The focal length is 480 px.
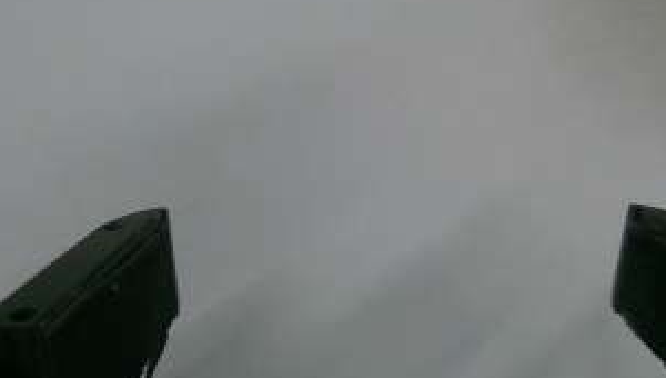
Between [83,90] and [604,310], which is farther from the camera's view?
[83,90]

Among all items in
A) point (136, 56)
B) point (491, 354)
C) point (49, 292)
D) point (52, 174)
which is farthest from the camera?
point (136, 56)

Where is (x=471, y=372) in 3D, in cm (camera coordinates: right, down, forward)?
(3.4, 4.5, 11.5)

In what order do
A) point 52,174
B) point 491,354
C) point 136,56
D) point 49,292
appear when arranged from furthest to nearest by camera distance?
point 136,56
point 52,174
point 491,354
point 49,292

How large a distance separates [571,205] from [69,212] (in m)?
0.143

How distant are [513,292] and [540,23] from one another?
0.110m

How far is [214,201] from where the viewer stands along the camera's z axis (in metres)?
0.137

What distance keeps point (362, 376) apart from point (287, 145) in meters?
0.070

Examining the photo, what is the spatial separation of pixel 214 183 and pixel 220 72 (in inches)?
1.71

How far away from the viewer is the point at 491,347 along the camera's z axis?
118 millimetres

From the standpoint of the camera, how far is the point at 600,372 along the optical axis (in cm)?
11.6

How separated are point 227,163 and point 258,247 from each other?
0.029 meters

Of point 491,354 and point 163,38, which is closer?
point 491,354

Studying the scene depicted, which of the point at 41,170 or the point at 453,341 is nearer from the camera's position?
the point at 453,341

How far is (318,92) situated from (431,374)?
0.093 m

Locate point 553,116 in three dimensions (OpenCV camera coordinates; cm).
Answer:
(7.3, -2.4, 15.7)

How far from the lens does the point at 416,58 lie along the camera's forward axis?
0.553 ft

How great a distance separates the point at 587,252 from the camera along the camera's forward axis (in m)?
0.132

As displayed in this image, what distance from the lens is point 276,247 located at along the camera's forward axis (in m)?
0.131

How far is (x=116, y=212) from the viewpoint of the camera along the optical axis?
0.441 ft

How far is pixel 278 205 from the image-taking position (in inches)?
5.40

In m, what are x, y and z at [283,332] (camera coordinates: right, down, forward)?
(-0.012, 0.036, 0.119)

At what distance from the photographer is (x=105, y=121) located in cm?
15.0
